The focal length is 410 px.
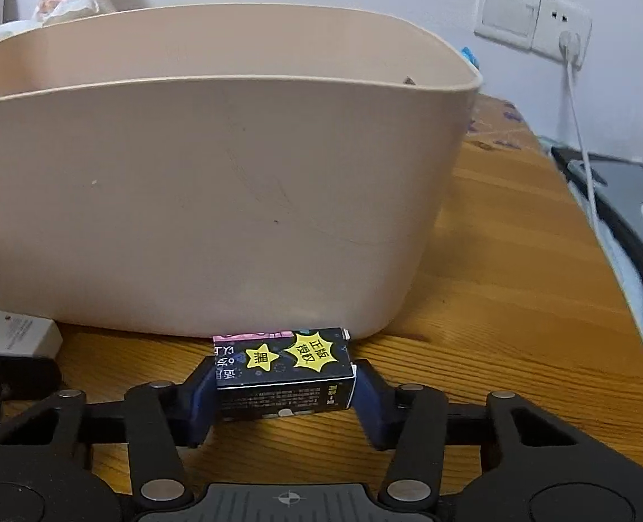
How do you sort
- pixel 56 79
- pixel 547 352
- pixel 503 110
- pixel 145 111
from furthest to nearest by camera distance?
pixel 503 110 → pixel 56 79 → pixel 547 352 → pixel 145 111

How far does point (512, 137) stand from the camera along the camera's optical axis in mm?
414

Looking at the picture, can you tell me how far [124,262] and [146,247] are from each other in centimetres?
1.3

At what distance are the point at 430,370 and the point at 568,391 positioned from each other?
0.074 metres

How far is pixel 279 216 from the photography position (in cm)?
12.2

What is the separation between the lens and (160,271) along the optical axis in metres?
0.137

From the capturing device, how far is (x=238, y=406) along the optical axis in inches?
5.18

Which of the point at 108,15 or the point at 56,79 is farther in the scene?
the point at 56,79

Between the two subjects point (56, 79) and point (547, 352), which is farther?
point (56, 79)

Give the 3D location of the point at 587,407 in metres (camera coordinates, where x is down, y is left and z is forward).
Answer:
(0.068, -0.130, 0.161)

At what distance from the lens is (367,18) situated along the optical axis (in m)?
0.239

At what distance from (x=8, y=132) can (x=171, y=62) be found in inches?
7.91

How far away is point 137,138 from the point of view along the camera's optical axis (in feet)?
0.328

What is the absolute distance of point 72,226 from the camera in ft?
0.396

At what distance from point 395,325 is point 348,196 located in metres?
0.093

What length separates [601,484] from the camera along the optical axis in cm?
5.0

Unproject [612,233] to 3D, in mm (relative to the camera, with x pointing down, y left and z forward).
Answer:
(-34, -343, 401)

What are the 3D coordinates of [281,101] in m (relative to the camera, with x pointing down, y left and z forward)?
(-0.039, 0.009, 0.097)

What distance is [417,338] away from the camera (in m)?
0.189

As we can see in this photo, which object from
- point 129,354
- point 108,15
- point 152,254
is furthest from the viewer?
point 108,15

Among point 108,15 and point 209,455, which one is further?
point 108,15

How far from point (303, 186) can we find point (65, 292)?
10.8 cm

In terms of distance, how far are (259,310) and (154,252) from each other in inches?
1.74
